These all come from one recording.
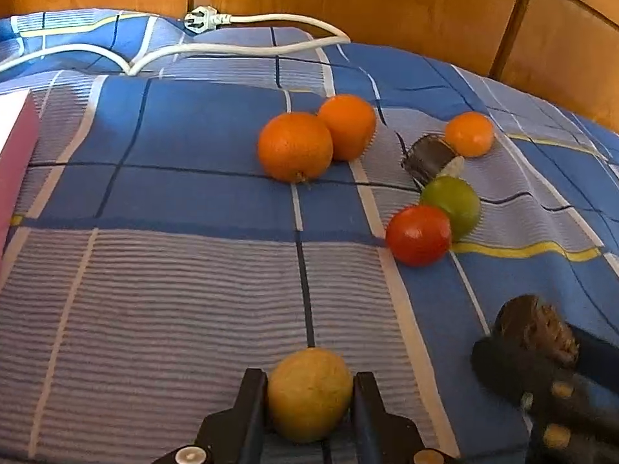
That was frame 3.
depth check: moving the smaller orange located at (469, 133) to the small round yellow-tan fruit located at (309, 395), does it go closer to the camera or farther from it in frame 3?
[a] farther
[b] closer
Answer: b
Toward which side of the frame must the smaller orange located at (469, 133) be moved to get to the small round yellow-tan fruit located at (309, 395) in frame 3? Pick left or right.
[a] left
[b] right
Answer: a
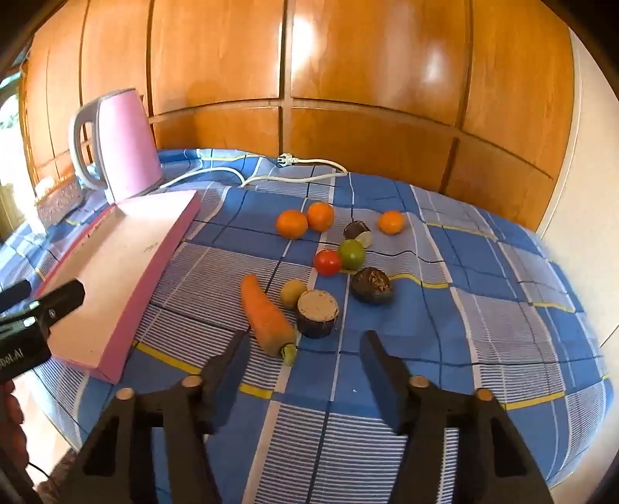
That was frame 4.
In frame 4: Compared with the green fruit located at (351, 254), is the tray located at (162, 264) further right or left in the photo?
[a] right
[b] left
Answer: b
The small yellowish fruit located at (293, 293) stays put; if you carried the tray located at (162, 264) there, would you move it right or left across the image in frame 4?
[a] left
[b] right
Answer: b
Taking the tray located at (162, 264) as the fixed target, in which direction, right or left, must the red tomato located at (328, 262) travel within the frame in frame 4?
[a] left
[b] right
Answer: a
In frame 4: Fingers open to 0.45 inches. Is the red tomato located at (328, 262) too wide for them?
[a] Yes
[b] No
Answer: a
